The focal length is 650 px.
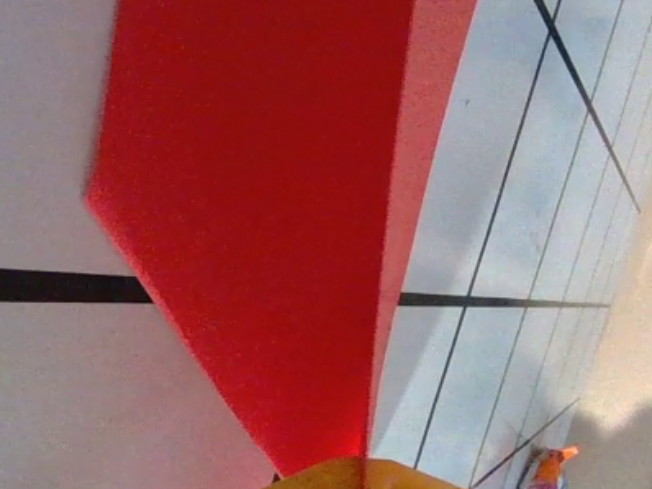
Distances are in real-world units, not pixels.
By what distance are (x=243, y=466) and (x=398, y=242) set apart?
6.7 cm

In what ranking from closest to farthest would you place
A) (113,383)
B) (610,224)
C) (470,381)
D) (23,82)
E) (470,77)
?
(23,82), (113,383), (470,77), (470,381), (610,224)

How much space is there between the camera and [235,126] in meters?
0.07

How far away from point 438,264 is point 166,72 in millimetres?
133

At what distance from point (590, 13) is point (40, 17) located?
248mm

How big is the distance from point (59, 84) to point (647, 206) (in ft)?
2.35

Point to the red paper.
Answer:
[290,105]

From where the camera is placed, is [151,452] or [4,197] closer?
[4,197]

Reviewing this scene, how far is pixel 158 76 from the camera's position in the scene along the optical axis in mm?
76

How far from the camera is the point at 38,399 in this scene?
0.08 meters

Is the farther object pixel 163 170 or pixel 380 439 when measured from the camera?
pixel 380 439

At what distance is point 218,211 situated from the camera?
0.263ft

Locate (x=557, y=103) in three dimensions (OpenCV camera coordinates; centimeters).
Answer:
(9.3, -5.7, 25.8)

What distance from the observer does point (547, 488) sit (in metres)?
0.45

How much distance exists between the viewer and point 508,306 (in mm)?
285

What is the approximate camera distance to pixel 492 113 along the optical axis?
197 mm

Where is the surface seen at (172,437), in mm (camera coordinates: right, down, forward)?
(-26, 33, 110)

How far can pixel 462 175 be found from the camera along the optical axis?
19.1 cm
